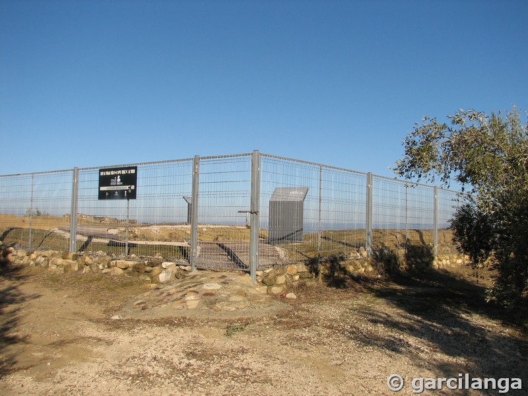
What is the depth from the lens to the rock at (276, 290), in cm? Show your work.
Opposite edges: (268, 290), (283, 290)
True size across the line of sight ≈ 28.8 cm
Apparent size = 283 - 268 = 15 px
Focal length ≈ 400 px
Depth = focal length × true size / apparent size = 400 × 28.8 / 15 = 768.0 cm
